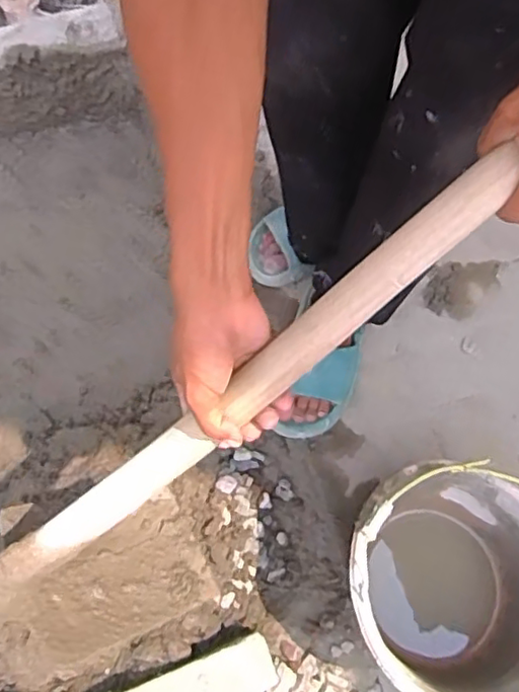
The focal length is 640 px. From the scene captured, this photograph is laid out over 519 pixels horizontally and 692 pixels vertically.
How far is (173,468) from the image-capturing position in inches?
21.58

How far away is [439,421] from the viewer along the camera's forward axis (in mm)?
1056

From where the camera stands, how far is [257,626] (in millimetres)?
956

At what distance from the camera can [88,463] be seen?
99.6 cm

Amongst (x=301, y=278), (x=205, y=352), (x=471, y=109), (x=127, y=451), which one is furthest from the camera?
(x=301, y=278)

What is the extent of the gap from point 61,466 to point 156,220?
56.3cm

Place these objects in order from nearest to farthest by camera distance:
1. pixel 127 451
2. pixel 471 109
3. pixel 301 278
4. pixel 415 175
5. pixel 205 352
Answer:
1. pixel 205 352
2. pixel 471 109
3. pixel 415 175
4. pixel 127 451
5. pixel 301 278

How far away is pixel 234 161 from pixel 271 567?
0.73 metres

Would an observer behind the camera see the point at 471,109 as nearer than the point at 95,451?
Yes

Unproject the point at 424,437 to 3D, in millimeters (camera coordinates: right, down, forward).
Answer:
(267, 148, 1040)

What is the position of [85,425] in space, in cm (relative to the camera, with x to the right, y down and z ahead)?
(-31.3, 14.2, 116.4)

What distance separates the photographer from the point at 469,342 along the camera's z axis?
1.11m

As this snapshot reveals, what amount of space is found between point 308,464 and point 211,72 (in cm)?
75.0

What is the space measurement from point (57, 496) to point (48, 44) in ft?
2.85

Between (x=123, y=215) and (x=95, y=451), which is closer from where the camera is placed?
(x=95, y=451)

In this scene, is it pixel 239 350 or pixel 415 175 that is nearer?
pixel 239 350

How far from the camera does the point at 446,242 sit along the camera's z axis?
1.438ft

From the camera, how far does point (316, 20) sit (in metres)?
0.60

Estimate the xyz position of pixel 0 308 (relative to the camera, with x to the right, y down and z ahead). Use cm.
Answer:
(-51.0, -7.4, 127.8)

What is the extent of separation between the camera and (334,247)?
91.8 centimetres

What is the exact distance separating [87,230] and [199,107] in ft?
3.30

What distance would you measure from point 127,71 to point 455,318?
822 millimetres

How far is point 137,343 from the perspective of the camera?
4.059 ft
